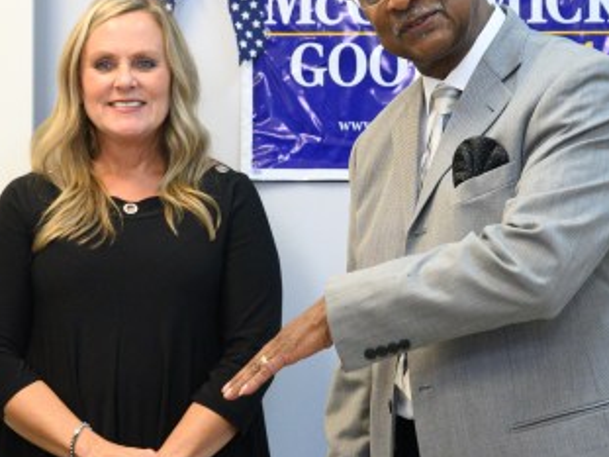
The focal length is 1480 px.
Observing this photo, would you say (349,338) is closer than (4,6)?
Yes

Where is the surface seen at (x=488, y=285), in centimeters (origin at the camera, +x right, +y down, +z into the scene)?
(23, 7, 184)

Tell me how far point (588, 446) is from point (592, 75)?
0.48 metres

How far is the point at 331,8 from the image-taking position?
3.30m

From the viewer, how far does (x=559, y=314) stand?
1925 millimetres

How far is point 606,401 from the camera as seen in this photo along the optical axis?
74.6 inches

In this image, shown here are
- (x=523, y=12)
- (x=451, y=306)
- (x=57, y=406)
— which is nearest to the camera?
(x=451, y=306)

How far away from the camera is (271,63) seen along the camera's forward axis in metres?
3.31

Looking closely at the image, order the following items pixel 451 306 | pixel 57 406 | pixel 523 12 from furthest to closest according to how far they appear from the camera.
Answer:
pixel 523 12
pixel 57 406
pixel 451 306

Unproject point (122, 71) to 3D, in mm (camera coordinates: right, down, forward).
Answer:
(-358, -308, 2916)

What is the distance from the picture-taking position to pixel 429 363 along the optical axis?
1978mm

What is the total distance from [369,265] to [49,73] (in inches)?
55.0

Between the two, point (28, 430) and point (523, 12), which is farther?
point (523, 12)

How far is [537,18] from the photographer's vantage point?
328cm

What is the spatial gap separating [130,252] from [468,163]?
1.01 meters

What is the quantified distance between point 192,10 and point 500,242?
164cm

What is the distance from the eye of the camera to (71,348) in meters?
2.80

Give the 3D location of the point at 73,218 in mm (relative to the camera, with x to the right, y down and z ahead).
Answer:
(-445, -19, 2846)

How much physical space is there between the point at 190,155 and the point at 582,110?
3.87 ft

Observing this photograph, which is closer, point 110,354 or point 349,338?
point 349,338

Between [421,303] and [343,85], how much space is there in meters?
1.51

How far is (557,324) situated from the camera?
1.92 metres

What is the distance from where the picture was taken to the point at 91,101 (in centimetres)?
293
